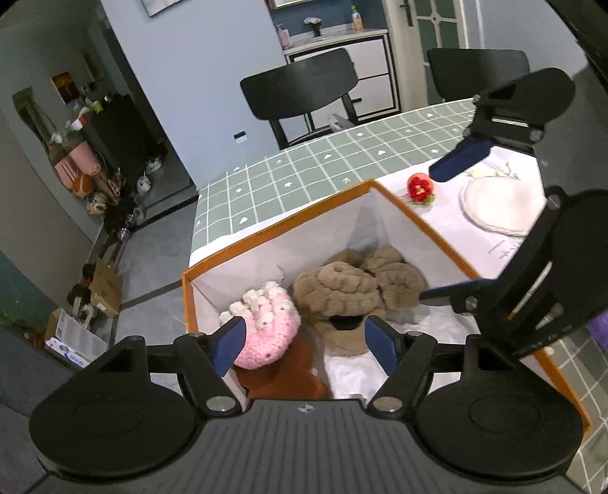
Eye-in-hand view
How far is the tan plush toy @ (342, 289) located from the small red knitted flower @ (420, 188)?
20.4 cm or so.
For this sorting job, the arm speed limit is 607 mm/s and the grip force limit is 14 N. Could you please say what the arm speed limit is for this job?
607 mm/s
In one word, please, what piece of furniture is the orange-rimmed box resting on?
Table
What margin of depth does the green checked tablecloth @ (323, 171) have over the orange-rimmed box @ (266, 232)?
I'd say 24.6 cm.
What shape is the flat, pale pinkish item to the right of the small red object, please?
Roughly round
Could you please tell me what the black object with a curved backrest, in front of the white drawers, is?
A chair
